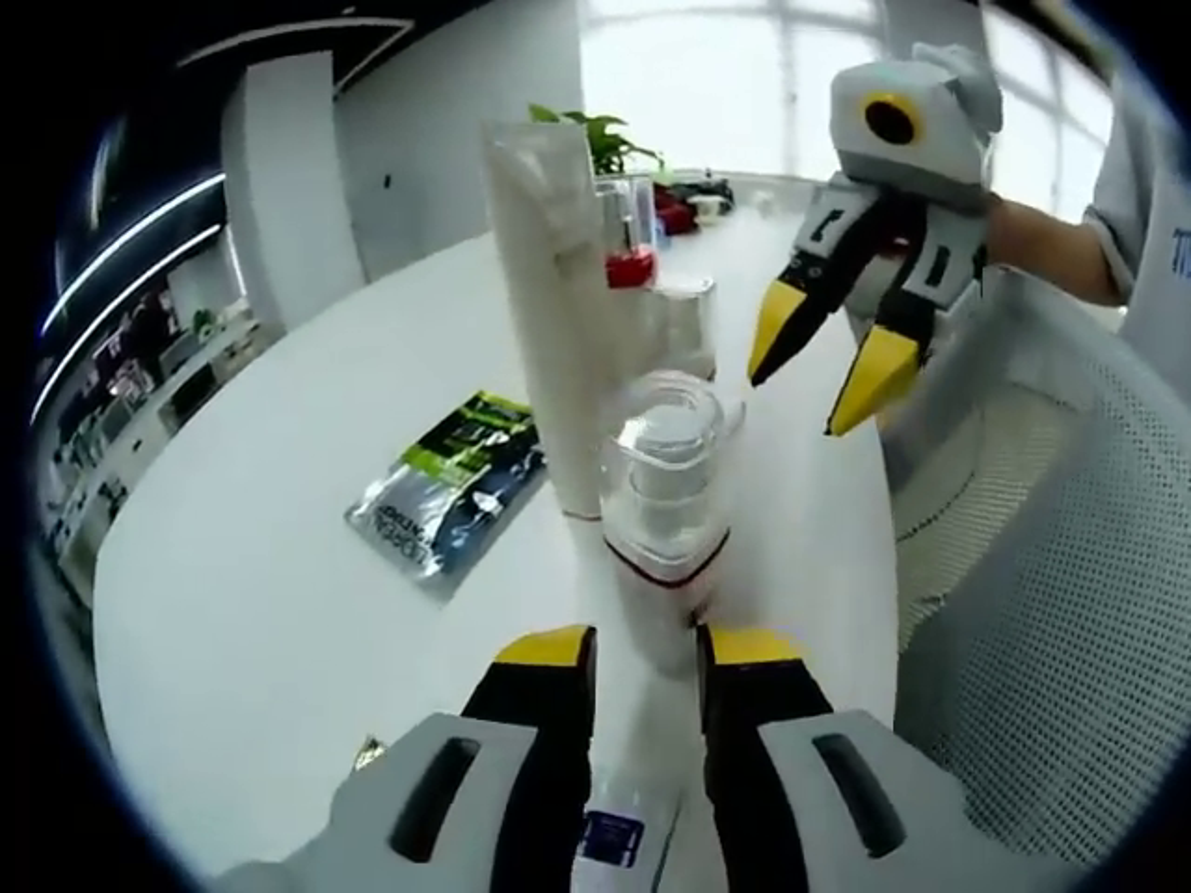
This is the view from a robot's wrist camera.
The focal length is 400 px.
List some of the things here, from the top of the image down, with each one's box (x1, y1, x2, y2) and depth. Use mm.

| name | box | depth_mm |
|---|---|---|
| green potted plant | [529, 104, 664, 177] | 709 |
| white tube | [482, 123, 622, 519] | 92 |
| clear glass cup | [649, 272, 716, 381] | 142 |

